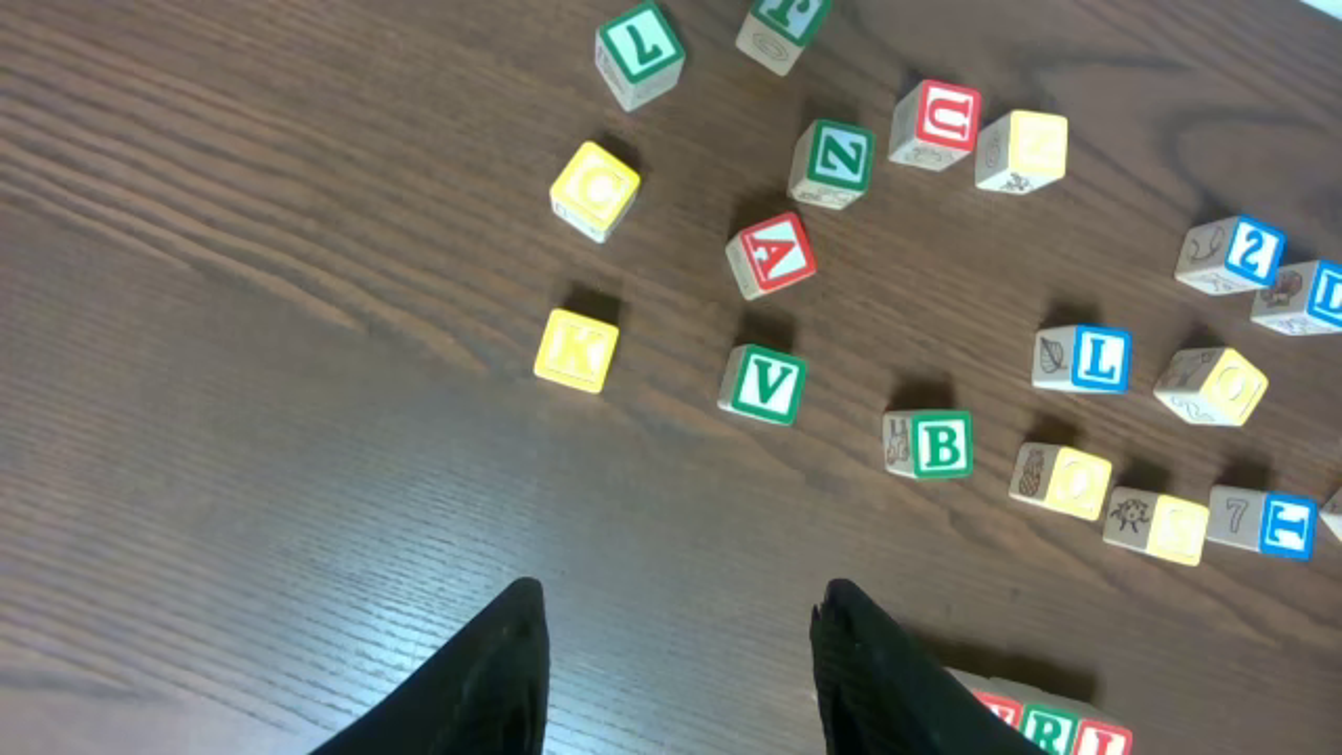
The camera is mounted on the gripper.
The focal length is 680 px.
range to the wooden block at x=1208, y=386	34 centimeters
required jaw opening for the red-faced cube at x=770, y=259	4 centimeters
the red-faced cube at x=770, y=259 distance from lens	31 centimeters
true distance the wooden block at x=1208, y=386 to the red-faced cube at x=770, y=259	23 centimeters
